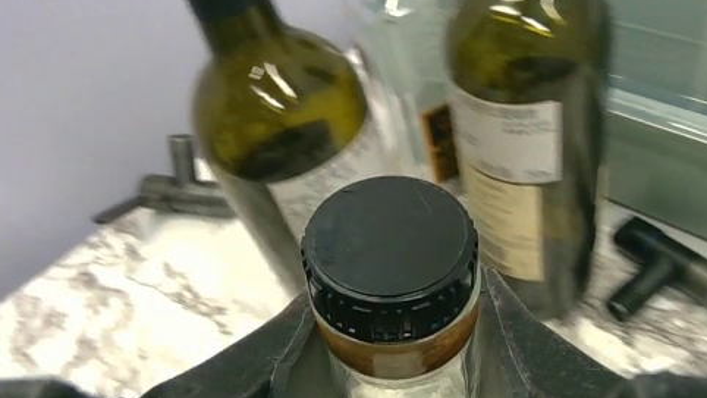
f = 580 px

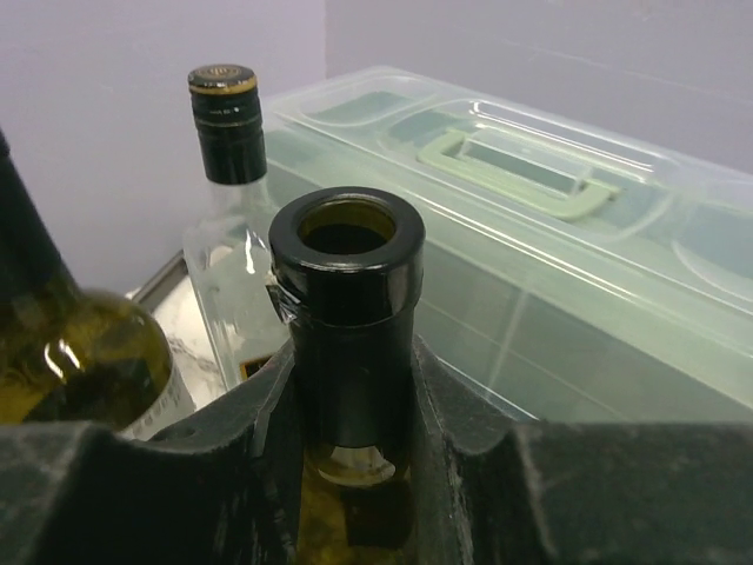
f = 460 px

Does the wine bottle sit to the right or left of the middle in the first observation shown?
right
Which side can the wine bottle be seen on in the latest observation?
left
